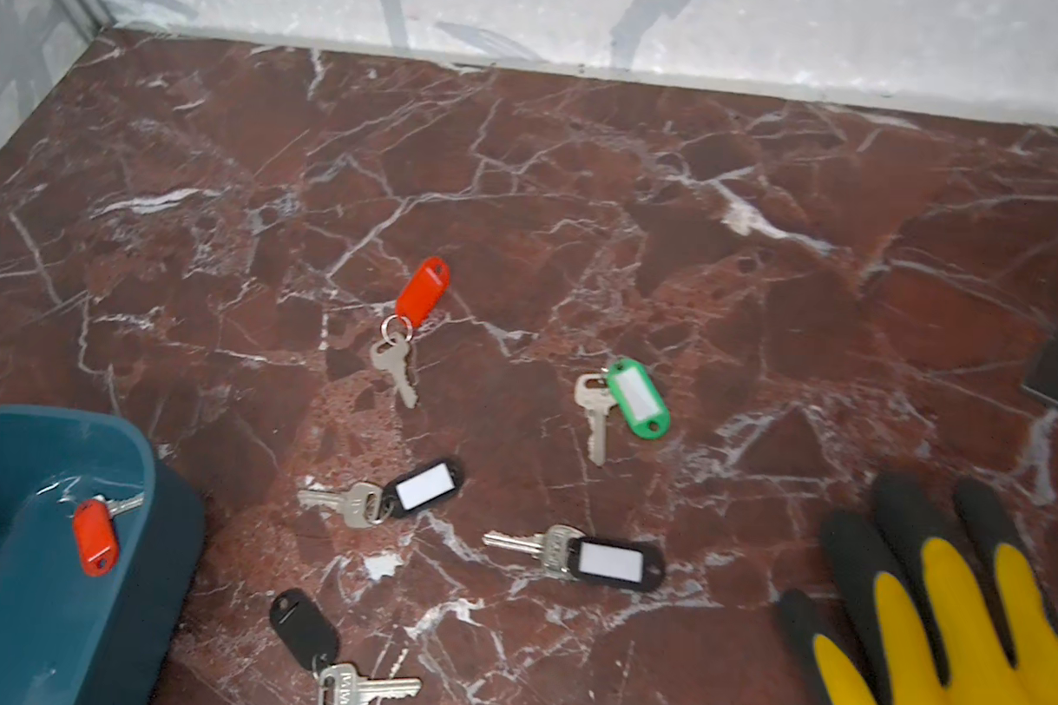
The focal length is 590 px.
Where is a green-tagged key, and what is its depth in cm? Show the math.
Pixel: (631, 385)
Opposite edges: (616, 360), (659, 436)
Size in the image = √((659 − 616)² + (436 − 360)²) = 87 px
Actual size ≈ 4.8 cm
Distance = focal length × actual size ÷ size in the image = 590 × 4.8 ÷ 87 = 32.6 cm
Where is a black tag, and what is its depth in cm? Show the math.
Pixel: (301, 624)
Opposite edges: (279, 595), (330, 665)
Size in the image = √((330 − 279)² + (665 − 595)²) = 87 px
Actual size ≈ 4.8 cm
Distance = focal length × actual size ÷ size in the image = 590 × 4.8 ÷ 87 = 32.6 cm
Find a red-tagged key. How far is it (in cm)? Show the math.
Pixel: (417, 299)
Opposite edges: (404, 318), (443, 262)
Size in the image = √((443 − 404)² + (318 − 262)²) = 68 px
Actual size ≈ 4.4 cm
Distance = focal length × actual size ÷ size in the image = 590 × 4.4 ÷ 68 = 38.2 cm
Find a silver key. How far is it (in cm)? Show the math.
Pixel: (347, 689)
Opposite edges: (318, 693), (418, 690)
Size in the image = √((418 − 318)² + (693 − 690)²) = 100 px
Actual size ≈ 5.3 cm
Distance = focal length × actual size ÷ size in the image = 590 × 5.3 ÷ 100 = 31.3 cm
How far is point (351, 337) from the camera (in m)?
0.388
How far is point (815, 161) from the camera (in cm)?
37.2
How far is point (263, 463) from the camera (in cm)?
36.3
